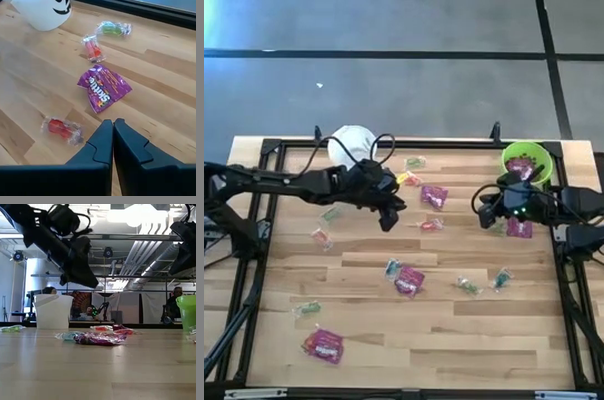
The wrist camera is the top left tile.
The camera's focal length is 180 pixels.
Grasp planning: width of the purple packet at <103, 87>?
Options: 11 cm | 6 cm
6 cm
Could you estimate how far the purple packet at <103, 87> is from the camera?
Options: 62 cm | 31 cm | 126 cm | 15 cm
31 cm
